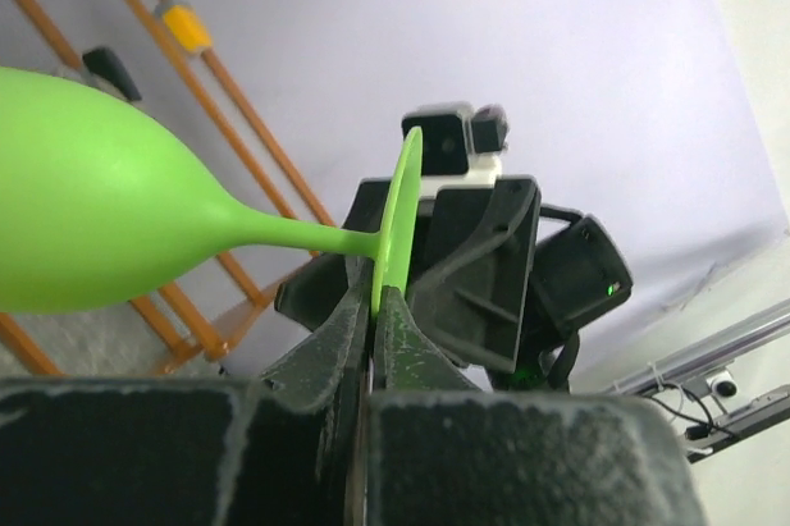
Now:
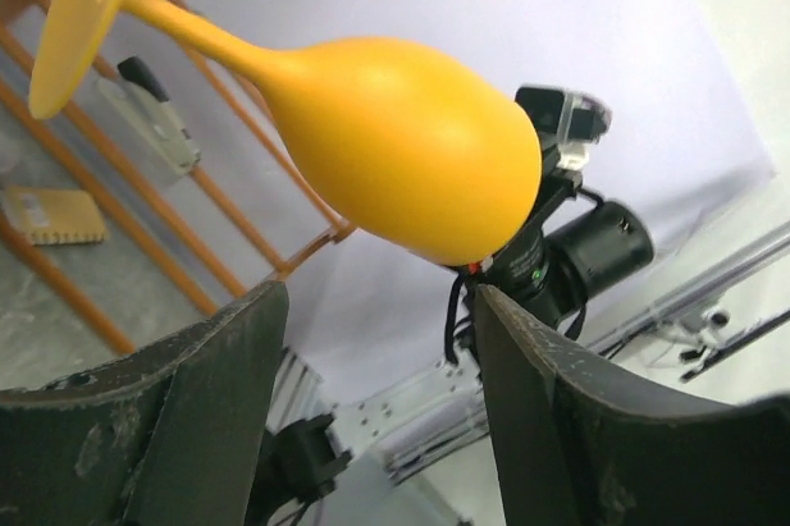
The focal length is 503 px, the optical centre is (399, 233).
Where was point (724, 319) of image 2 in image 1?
[730, 392]
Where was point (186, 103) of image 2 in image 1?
[163, 102]
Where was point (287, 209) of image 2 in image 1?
hidden
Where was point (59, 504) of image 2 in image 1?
on the gripper
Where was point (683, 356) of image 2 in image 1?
[689, 432]
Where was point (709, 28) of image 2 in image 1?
[740, 75]
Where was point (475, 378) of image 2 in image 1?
hidden
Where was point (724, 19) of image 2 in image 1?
[756, 67]
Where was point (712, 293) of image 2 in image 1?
[719, 360]
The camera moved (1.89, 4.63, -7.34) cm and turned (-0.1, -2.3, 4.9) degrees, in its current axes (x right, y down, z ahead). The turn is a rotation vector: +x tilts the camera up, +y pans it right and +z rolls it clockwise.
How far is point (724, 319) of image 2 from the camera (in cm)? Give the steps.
Match in image 1: (730, 392)
Lens distortion: small
With the camera's turn undone = (730, 392) rotated by (0.1, 2.3, -4.9) degrees = (772, 365)
Parallax in x = 772 - 724 = 48 px
Pixels from centre = 772 - 399 = 373 px
Depth = (focal length × move right - pixels from centre × move ahead) / parallax = (503 × 1.89 - 373 × (-7.34)) / 48 = (950.67 - (-2737.82)) / 48 = 3688.49 / 48 = 76.8 cm
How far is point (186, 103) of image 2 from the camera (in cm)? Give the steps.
Match in image 1: (163, 102)
Lens distortion: small
With the camera's turn undone = (163, 102) rotated by (0.1, 2.3, -4.9) degrees = (177, 123)
Parallax in y = 123 - 103 = 20 px
Pixels from centre = 123 - 233 = -110 px
Depth = (focal length × move down - pixels from centre × move ahead) / parallax = (503 × 4.63 - (-110) × (-7.34)) / 20 = (2328.89 - 807.4) / 20 = 1521.49 / 20 = 76.1 cm
